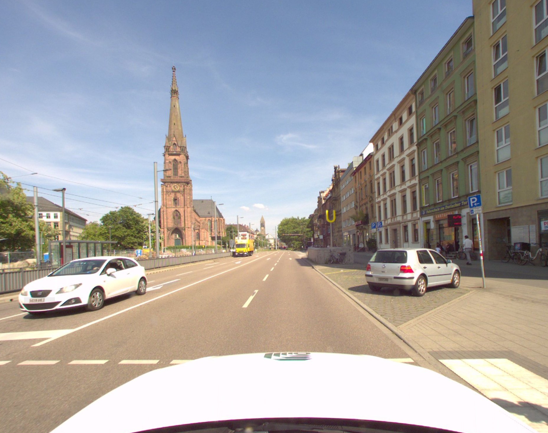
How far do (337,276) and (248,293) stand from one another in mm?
5998

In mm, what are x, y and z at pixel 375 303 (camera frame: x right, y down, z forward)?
(2623, 2218, 7091)

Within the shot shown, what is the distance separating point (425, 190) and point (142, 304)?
92.3 ft

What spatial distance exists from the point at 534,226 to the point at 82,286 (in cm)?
2086

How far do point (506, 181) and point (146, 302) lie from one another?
20844 millimetres

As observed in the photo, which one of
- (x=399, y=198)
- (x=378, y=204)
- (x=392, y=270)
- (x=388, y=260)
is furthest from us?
(x=378, y=204)

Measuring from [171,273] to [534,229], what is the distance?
2234cm

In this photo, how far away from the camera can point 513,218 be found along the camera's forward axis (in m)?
16.7

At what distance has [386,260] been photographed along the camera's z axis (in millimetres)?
9015

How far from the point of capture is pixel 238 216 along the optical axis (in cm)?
6467

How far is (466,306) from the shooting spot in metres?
6.35

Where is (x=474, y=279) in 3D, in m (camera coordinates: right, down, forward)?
(8.07, 2.52, 11.01)

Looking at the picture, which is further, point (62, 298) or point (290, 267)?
point (290, 267)

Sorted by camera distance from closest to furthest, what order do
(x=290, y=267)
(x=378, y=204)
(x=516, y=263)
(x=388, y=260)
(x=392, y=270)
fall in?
(x=392, y=270)
(x=388, y=260)
(x=516, y=263)
(x=290, y=267)
(x=378, y=204)

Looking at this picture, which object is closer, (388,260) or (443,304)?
(443,304)

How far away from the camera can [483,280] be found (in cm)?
1050

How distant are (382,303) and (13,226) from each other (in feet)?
272

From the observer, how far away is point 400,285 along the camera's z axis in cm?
802

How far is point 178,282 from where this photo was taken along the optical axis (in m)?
13.2

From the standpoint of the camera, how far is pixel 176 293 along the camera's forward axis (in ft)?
31.3

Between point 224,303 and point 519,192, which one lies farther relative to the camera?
point 519,192

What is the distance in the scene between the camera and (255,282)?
11972 millimetres

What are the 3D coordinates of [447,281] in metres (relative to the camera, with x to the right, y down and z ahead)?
(5.81, 2.16, 9.19)
